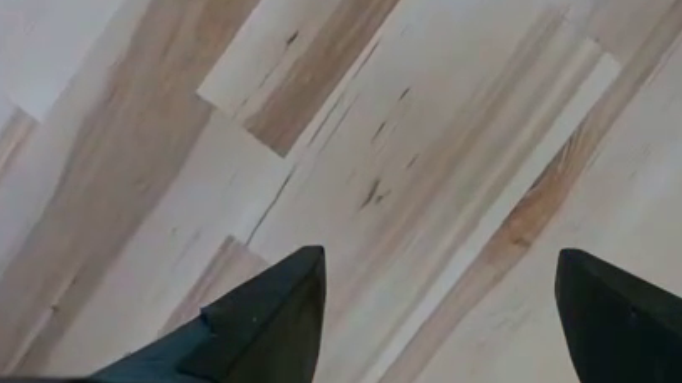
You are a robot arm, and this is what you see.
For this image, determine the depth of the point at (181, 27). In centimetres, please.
About 22.2 cm.
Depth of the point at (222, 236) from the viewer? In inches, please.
About 9.2 in.
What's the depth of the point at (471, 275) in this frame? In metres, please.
About 0.224 m.
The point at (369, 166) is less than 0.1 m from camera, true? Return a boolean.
False
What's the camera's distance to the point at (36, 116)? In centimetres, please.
About 23.3 cm.
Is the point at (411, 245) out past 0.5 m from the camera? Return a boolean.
False
